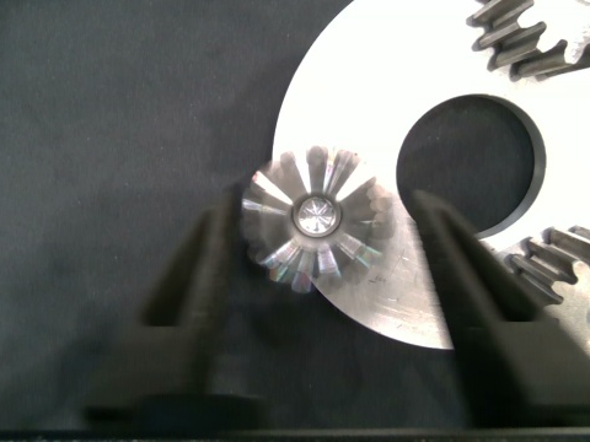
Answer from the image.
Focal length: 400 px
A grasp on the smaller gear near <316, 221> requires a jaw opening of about 5.0 cm.
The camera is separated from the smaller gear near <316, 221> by 12.5 cm.
